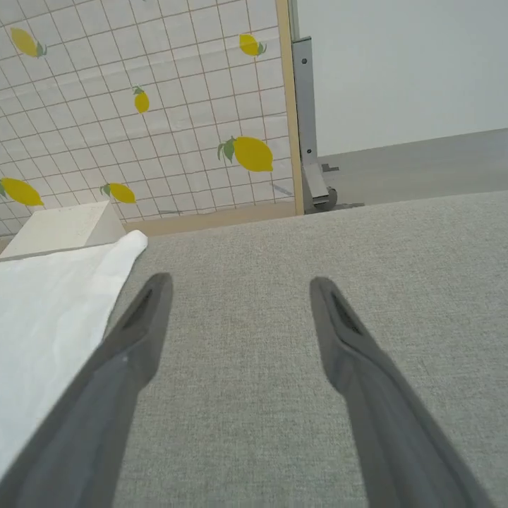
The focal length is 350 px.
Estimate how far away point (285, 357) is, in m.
0.200
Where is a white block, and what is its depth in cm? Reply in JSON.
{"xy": [65, 226], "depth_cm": 82.3}
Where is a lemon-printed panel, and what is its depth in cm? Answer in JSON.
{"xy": [58, 106], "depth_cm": 72.2}
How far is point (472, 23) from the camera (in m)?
0.720
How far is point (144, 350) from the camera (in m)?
0.081
